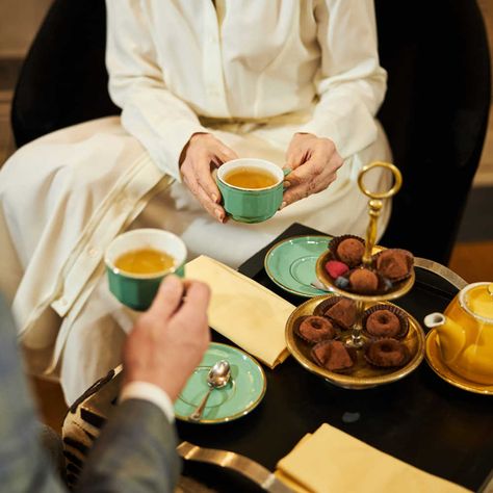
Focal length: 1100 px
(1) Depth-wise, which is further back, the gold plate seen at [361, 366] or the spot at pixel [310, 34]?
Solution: the spot at pixel [310, 34]
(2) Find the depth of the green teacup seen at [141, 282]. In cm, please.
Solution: 121 cm
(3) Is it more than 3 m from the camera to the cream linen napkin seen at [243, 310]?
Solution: nope
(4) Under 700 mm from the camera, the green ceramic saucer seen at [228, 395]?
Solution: nope
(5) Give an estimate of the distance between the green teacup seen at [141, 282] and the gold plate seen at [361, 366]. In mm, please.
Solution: 328 mm
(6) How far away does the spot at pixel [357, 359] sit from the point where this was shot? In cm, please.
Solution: 138 cm
